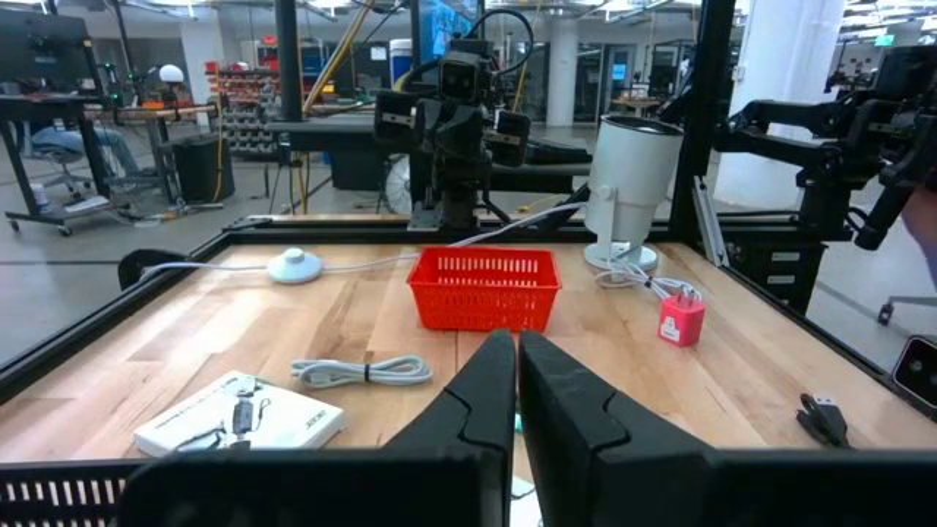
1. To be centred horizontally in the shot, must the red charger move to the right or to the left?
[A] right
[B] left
[B] left
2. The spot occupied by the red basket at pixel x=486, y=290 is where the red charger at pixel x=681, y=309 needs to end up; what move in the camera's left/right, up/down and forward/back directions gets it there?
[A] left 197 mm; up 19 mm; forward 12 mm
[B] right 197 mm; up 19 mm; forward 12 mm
[A] left 197 mm; up 19 mm; forward 12 mm
